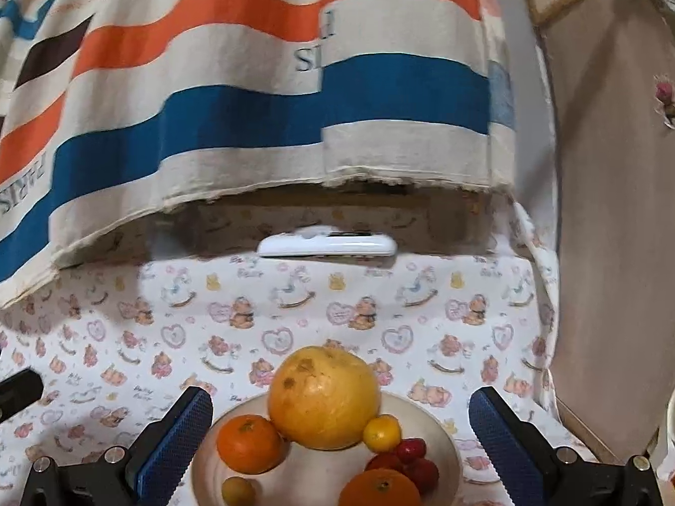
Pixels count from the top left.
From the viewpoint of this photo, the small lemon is 20.4 centimeters away.
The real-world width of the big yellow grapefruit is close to 7.9 centimeters.
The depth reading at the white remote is 29.9 centimeters.
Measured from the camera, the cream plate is 19.9 centimeters away.
